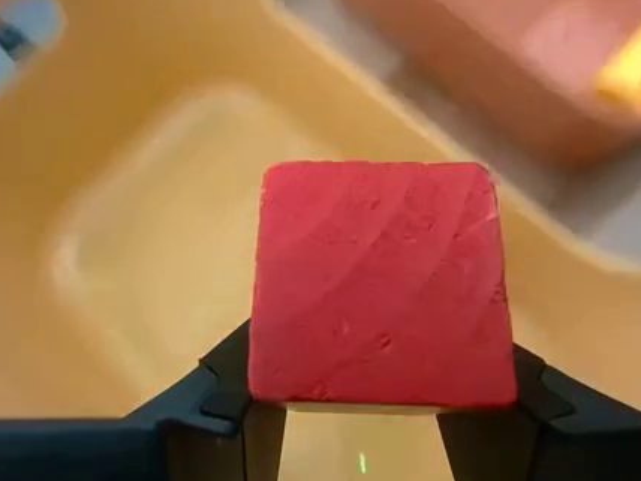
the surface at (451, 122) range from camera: 246 millimetres
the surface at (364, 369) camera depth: 65 millimetres
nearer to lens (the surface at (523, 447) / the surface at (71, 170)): the surface at (523, 447)
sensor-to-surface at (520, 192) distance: 235 millimetres
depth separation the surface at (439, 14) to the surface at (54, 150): 34 millimetres
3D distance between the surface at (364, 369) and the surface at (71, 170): 221 millimetres
